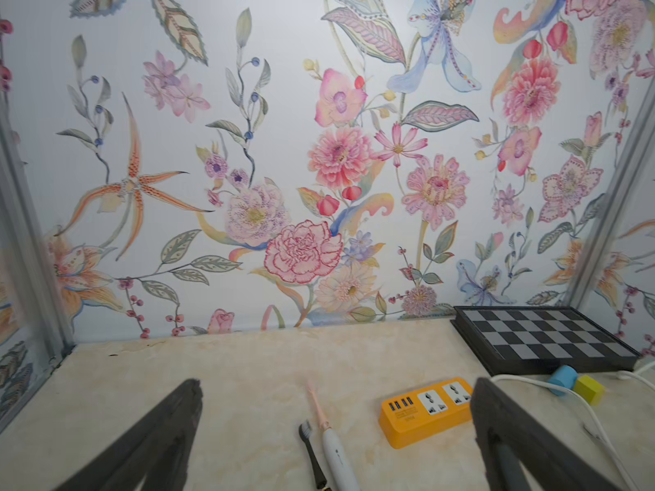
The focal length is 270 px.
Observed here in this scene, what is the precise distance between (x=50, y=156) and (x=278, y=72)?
14.50 inches

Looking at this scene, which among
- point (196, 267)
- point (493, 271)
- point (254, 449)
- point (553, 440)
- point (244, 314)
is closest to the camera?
point (553, 440)

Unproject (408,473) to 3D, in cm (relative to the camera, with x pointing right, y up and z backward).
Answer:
(10.4, -27.0, -35.1)

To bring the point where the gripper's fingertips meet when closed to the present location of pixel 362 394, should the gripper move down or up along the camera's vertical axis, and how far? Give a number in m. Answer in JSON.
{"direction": "down", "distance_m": 0.177}

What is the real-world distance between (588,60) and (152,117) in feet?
2.723

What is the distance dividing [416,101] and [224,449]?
59.4 centimetres

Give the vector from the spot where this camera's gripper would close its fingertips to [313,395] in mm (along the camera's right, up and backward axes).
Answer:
(-24, -165, -329)

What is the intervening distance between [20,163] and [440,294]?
2.650 feet

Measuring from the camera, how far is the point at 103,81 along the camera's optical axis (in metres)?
0.410

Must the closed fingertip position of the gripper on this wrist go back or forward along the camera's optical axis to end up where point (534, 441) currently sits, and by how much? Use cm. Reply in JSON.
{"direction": "back", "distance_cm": 2.9}

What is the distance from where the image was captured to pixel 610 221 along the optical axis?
0.664 m

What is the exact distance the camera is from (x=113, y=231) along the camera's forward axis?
0.482 metres

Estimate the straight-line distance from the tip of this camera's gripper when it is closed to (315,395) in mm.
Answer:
369

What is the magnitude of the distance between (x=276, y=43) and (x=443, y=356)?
598mm

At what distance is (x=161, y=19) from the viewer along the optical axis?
39.7 cm

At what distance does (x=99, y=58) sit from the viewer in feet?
1.314

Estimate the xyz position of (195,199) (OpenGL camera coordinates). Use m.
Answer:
(-0.228, 0.076, -0.486)

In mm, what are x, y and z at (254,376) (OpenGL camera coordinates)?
(-119, -202, -466)

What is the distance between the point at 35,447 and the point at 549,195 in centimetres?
98.7

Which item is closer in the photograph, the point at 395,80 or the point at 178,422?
the point at 178,422

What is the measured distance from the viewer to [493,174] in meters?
0.583

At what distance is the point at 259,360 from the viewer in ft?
1.629

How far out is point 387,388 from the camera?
461mm

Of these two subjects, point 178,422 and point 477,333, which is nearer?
point 178,422

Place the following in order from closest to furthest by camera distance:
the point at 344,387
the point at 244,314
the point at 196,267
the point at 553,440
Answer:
the point at 553,440 < the point at 344,387 < the point at 196,267 < the point at 244,314

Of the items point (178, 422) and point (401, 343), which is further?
point (401, 343)

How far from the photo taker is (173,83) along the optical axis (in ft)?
1.395
